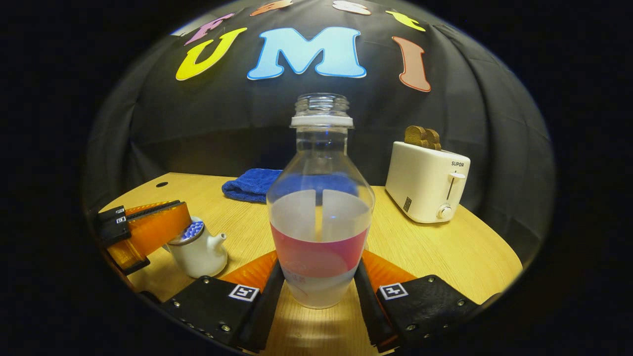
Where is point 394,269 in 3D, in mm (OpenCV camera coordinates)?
(56, 72, 88)

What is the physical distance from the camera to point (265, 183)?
347mm

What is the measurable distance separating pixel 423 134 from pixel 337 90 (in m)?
0.252

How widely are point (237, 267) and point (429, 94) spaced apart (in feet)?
2.239

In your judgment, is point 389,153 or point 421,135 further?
point 389,153

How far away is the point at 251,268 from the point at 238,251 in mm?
103

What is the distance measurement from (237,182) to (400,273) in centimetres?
35.5

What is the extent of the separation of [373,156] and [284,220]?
1.337 ft

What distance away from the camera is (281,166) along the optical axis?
43.9 centimetres

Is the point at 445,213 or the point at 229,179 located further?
the point at 229,179

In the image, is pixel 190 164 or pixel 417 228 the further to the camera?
pixel 190 164

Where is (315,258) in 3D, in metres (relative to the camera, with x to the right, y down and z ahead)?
(-0.001, 0.042, 0.068)

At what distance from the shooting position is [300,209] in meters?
0.068

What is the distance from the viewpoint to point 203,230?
12.2 centimetres

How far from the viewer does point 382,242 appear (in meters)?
0.208

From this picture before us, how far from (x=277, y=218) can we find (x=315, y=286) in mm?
59

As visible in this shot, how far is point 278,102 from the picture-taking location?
362 millimetres

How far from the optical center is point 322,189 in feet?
0.227

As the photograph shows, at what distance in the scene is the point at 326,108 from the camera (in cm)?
6.6

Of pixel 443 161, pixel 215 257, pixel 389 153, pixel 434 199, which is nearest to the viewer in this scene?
pixel 215 257

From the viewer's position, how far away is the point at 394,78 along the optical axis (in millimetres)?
332

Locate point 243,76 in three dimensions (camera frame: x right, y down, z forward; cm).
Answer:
(-22.3, -35.7, 32.3)

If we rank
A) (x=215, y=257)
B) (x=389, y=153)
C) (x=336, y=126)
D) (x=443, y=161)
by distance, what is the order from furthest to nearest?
(x=389, y=153) > (x=443, y=161) > (x=215, y=257) > (x=336, y=126)
